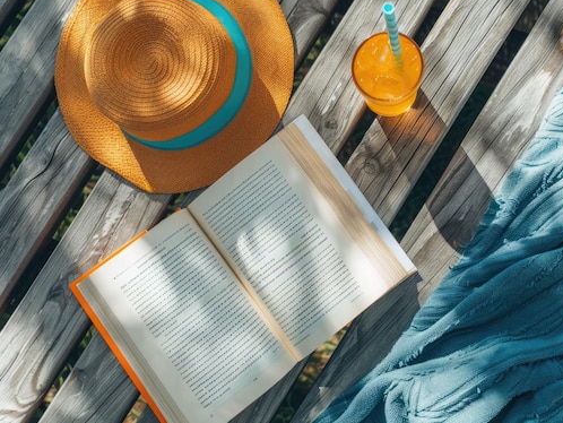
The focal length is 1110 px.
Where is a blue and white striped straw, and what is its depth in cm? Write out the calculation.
Pixel: (391, 27)
Endpoints: (387, 2), (397, 55)
Span in pixels = √((397 − 387)² + (55 − 2)²) = 54 px
Physical span ≈ 5.7 cm
Depth = focal length × physical span ÷ span in pixels = 1110 × 5.7 ÷ 54 = 117.2 cm
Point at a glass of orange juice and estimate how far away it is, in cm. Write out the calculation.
Pixel: (388, 74)
Endpoints: (381, 33), (393, 115)
Span in pixels = √((393 − 381)² + (115 − 33)²) = 83 px
Physical span ≈ 9.6 cm
Depth = focal length × physical span ÷ span in pixels = 1110 × 9.6 ÷ 83 = 128.4 cm
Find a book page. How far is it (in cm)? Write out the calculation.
Pixel: (291, 245)
Endpoints: (234, 169), (347, 322)
Span in pixels = √((347 − 234)² + (322 − 169)²) = 190 px
Physical span ≈ 22.2 cm
Depth = focal length × physical span ÷ span in pixels = 1110 × 22.2 ÷ 190 = 129.7 cm
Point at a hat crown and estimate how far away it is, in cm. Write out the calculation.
Pixel: (159, 66)
Endpoints: (85, 69), (235, 61)
Span in pixels = √((235 − 85)² + (69 − 61)²) = 150 px
Physical span ≈ 16.8 cm
Depth = focal length × physical span ÷ span in pixels = 1110 × 16.8 ÷ 150 = 124.3 cm
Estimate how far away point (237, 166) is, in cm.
129.2
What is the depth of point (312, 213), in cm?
129.4
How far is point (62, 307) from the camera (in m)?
1.323
